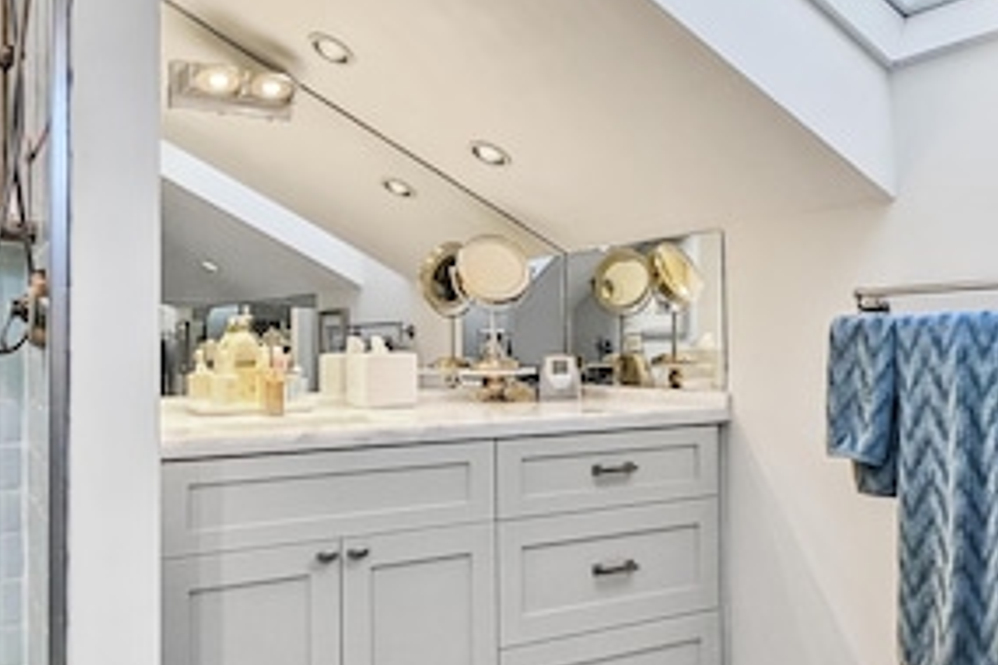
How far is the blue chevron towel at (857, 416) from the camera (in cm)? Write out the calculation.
Opposite edges: (861, 313), (861, 493)
Actual size ~ 37.1 cm
Size in the image = 493 - 313 = 180 px
Focal length ~ 970 px
Distance from the camera = focal length * actual size / size in the image = 970 * 37.1 / 180 = 199.9 cm
